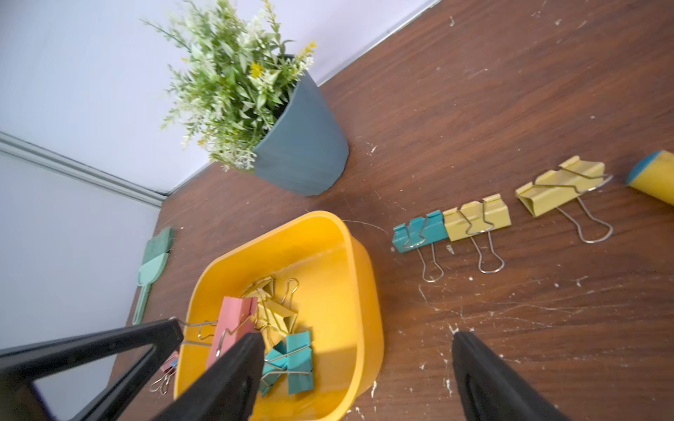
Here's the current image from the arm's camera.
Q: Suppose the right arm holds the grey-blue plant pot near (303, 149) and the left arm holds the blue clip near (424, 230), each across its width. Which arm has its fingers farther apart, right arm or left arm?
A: Right arm.
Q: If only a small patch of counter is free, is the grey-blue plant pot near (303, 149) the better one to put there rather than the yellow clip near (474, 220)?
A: No.
